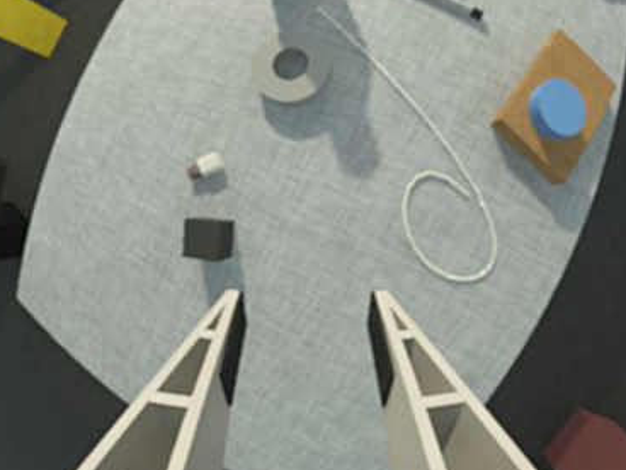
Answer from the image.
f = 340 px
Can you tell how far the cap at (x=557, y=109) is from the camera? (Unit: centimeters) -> roughly 21.3 centimeters
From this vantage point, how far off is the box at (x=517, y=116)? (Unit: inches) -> roughly 9.4 inches
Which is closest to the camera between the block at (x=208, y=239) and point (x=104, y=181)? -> the block at (x=208, y=239)
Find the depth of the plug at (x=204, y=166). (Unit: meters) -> roughly 0.293 meters
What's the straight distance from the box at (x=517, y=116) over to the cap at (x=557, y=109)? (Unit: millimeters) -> roughly 35 millimeters
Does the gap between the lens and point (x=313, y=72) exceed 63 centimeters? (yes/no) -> no
